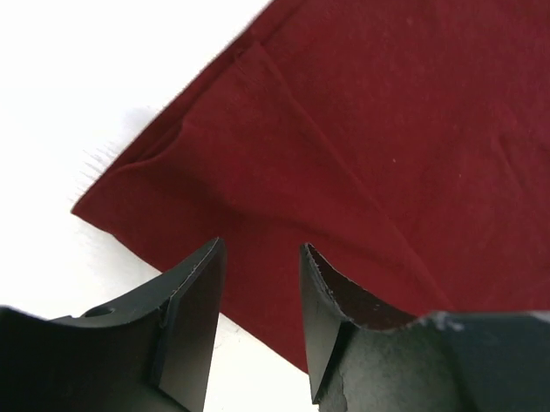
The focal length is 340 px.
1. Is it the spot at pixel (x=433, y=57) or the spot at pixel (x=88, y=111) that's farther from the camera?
The spot at pixel (x=433, y=57)
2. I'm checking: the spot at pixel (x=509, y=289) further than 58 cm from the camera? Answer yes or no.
No
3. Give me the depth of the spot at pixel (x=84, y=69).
About 15.9 cm
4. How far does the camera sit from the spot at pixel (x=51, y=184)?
About 16.6 cm
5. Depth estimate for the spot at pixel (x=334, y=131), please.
About 21.0 cm
